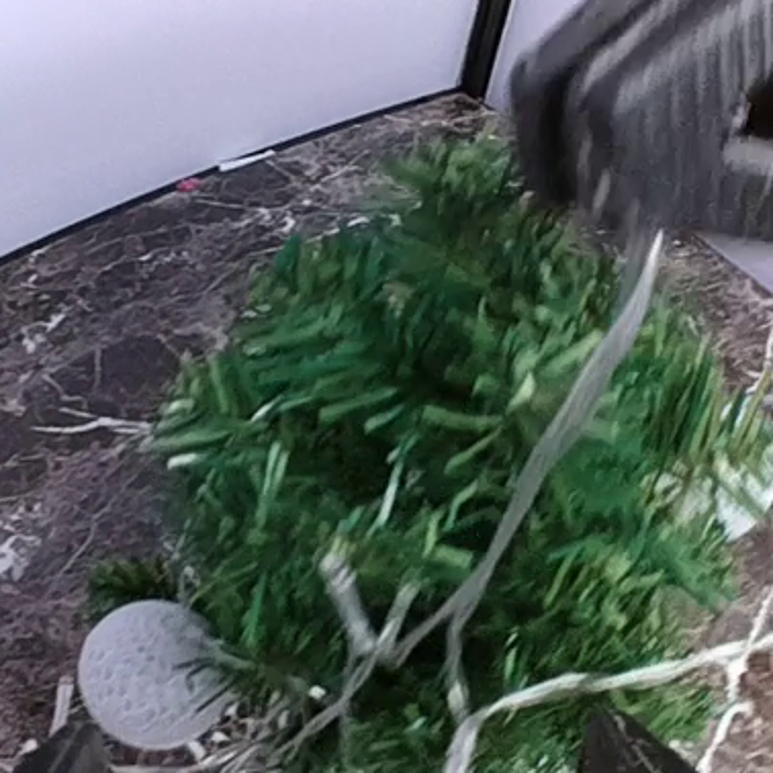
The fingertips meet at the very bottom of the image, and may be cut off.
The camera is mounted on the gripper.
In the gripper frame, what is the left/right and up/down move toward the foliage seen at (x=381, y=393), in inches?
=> Right: 0.3 in, then up: 1.1 in
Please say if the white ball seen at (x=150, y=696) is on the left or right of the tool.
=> Left
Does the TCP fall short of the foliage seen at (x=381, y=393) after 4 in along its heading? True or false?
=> False
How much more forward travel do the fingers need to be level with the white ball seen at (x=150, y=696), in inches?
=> Around 3.0 in
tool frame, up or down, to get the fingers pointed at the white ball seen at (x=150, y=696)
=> Down
